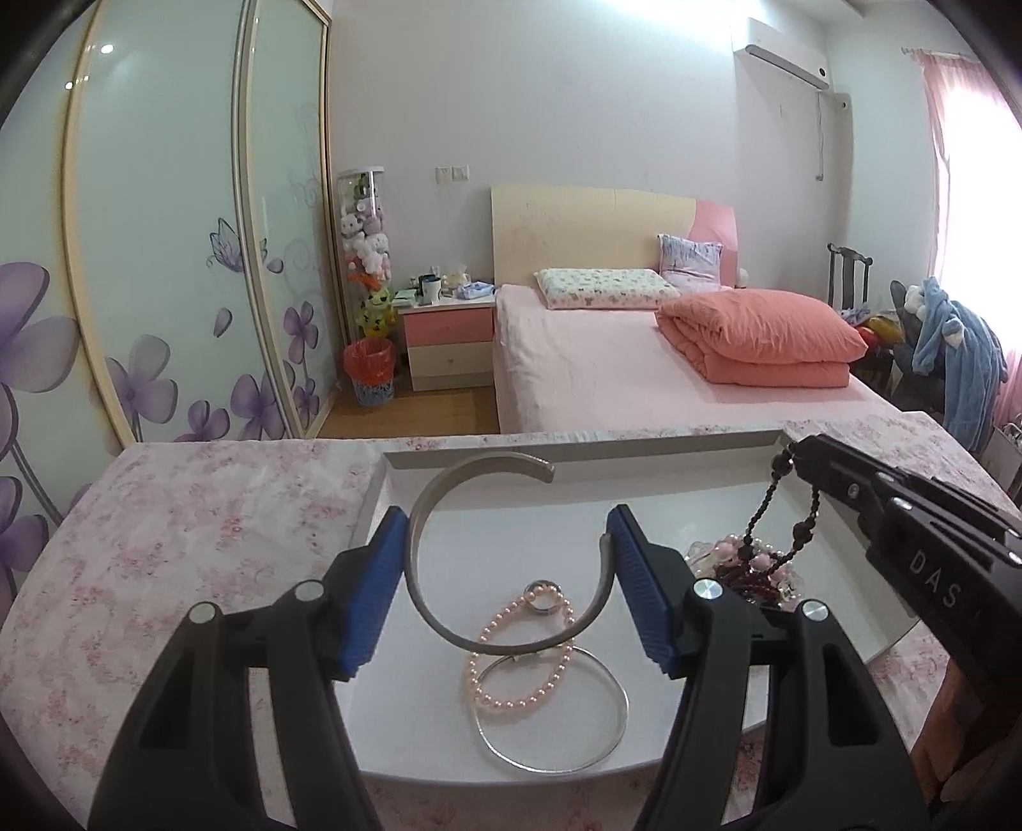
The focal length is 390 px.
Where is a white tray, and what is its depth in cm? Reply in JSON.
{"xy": [505, 532], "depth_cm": 24.7}
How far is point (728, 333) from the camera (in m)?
1.008
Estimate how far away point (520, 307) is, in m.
1.736
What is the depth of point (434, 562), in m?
0.226
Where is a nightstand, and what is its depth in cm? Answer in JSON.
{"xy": [448, 335], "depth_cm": 188.7}
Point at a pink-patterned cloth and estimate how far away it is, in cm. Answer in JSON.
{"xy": [228, 523], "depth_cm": 24.3}
